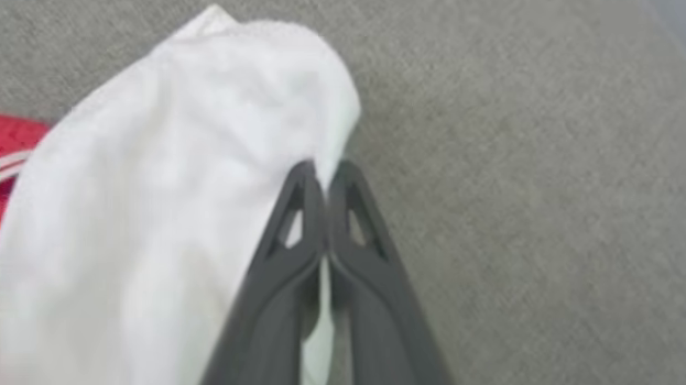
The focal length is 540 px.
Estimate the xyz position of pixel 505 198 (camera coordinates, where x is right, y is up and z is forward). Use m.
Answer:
(0.055, -0.002, 0.185)

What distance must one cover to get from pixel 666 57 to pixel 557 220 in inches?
3.35

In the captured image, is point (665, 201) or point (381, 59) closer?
point (381, 59)

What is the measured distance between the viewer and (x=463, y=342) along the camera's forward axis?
7.02 inches

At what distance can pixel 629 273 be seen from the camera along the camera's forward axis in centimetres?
19.4

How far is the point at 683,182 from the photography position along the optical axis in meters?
0.205

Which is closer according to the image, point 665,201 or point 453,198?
point 453,198

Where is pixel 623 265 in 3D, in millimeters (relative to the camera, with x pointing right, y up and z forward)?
(98, -25, 194)

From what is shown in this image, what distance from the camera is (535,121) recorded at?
19.1 cm

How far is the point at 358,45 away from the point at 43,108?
0.102 meters

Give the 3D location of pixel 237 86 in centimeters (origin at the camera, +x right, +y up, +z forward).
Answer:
(-2.5, 2.5, 12.5)

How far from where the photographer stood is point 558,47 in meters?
0.197

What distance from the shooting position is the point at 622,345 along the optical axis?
0.628ft

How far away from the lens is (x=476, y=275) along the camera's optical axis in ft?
0.593

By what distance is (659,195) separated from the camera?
20.1cm

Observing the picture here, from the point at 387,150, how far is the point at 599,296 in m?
0.090

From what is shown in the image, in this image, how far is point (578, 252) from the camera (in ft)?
0.625

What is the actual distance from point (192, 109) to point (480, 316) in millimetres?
114

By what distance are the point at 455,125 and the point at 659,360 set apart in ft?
0.356

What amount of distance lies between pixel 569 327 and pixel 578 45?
0.332ft
